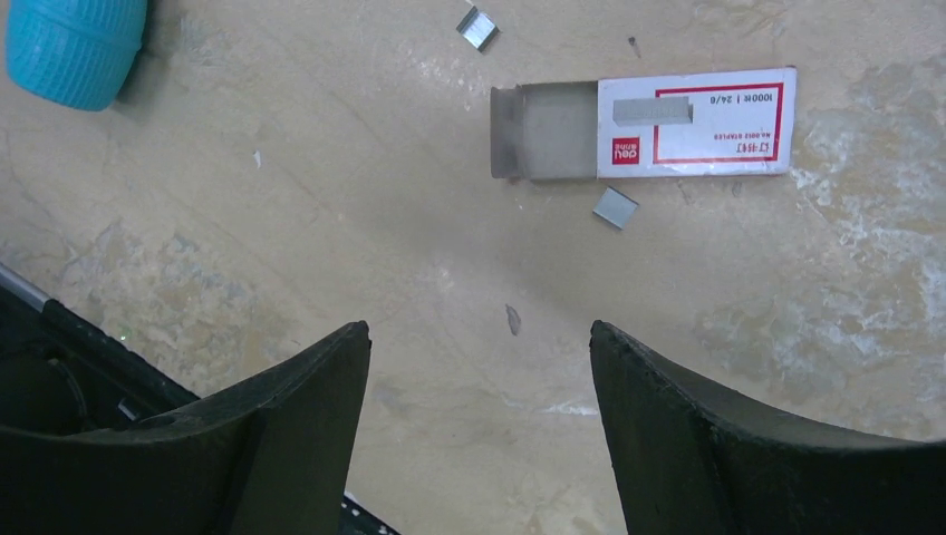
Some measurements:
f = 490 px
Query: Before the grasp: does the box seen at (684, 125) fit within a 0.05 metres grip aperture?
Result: Yes
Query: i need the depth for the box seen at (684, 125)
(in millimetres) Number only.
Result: 176
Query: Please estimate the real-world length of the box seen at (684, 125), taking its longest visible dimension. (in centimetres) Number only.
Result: 11.0
